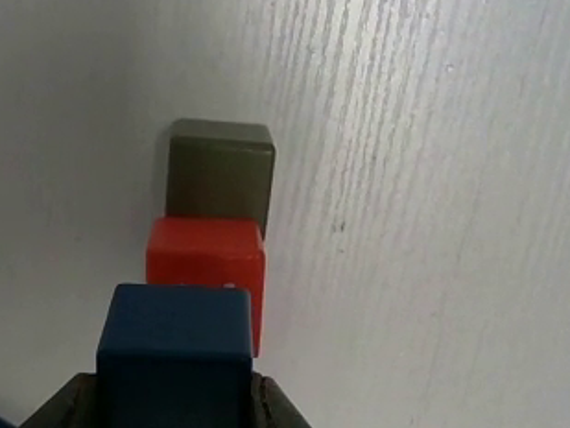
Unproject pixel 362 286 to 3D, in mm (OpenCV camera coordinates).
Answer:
(26, 25, 247)

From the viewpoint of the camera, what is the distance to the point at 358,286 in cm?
24.7

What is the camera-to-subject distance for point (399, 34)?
22.4 centimetres

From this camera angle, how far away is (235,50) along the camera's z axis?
221 mm

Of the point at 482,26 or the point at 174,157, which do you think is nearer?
the point at 174,157

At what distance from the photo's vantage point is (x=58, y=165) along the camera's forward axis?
226 mm

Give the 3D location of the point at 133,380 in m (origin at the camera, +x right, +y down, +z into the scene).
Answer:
(-0.028, 0.031, 0.132)

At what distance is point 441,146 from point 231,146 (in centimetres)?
7.2

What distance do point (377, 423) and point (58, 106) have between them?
6.18 inches

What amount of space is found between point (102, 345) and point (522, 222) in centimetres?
15.9

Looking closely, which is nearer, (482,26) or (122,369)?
(122,369)

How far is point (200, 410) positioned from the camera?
136 mm

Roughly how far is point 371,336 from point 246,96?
0.304 feet

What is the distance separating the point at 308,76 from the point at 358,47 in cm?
1.7

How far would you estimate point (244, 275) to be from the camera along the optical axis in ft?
0.590

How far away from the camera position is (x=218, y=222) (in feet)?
0.654

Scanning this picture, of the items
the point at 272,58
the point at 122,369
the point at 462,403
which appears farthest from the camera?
the point at 462,403

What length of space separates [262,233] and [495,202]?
0.081 m

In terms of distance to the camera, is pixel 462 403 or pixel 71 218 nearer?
pixel 71 218

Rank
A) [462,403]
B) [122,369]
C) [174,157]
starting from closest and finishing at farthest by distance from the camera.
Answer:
[122,369] < [174,157] < [462,403]

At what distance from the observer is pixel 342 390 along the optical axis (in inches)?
10.16

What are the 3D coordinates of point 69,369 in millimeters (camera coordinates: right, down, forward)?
(-77, 55, 247)

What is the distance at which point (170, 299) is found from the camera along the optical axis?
150mm
